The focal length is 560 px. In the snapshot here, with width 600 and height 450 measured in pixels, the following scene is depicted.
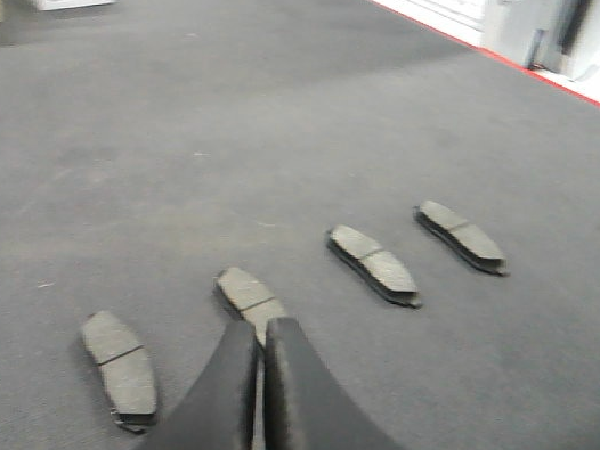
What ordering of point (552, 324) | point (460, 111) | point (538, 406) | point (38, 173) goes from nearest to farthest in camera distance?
point (538, 406) → point (552, 324) → point (38, 173) → point (460, 111)

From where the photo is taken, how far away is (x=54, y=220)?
525 mm

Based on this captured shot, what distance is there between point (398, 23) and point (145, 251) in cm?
84.0

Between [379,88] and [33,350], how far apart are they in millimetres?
633

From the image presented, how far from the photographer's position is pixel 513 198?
25.31 inches

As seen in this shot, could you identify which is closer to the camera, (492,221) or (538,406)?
(538,406)

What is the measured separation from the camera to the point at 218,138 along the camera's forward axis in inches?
26.99

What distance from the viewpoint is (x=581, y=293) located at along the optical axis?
1.732ft

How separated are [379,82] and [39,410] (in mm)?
686

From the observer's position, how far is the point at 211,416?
0.087 meters

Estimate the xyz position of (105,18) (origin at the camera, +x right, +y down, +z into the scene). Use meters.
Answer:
(-0.353, -0.375, 1.003)

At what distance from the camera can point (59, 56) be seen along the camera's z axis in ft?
2.769

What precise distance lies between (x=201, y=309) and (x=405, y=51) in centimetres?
72.0

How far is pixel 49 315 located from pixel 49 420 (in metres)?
0.095

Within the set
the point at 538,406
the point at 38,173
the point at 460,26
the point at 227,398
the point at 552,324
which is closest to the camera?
the point at 227,398

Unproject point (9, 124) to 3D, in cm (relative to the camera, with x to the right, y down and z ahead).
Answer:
(-35.0, -12.1, 66.1)

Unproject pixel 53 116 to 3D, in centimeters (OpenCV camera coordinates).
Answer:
(-30.9, -13.6, 68.8)

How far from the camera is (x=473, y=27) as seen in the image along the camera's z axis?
1.080 meters

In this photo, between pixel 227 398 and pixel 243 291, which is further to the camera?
pixel 243 291

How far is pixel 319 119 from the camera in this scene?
2.489ft

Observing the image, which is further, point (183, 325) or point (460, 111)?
point (460, 111)

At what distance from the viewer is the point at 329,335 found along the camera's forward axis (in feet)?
1.479

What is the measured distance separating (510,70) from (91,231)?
75.3 centimetres
